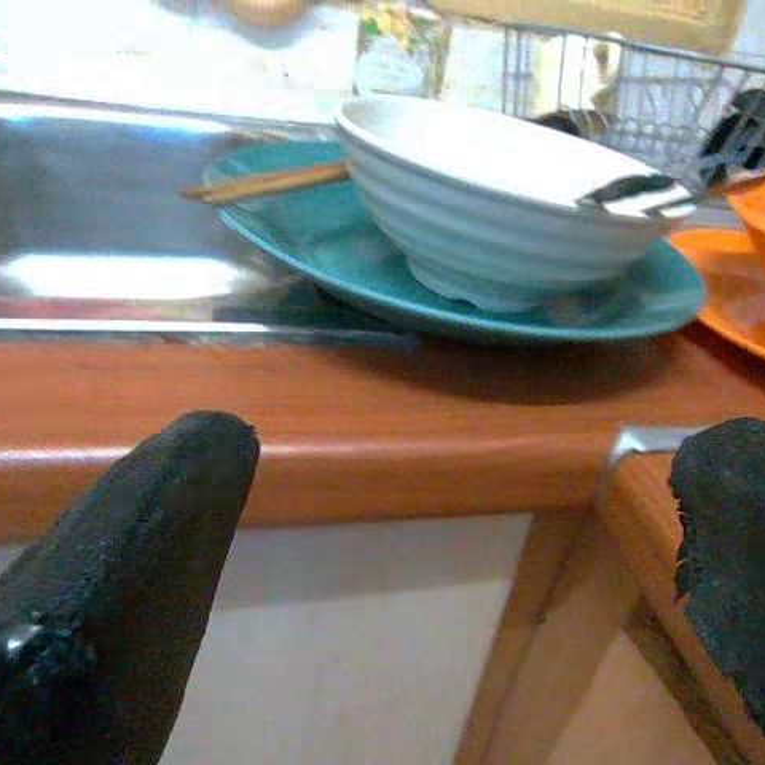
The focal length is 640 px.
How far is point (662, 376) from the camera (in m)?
0.264
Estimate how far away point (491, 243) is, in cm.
22.7
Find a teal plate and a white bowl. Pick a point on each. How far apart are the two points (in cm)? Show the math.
Teal plate: at (317, 230), depth ~ 30.1 cm
White bowl: at (474, 190), depth ~ 21.3 cm
Offset in the image plane ~ 6.6 cm
Depth offset = 30.1 - 21.3 = 8.8 cm
Straight-line distance = sqrt(offset in the image plane**2 + depth offset**2) = sqrt(6.6**2 + 8.8**2) = 11.0 cm
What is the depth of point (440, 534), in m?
0.246
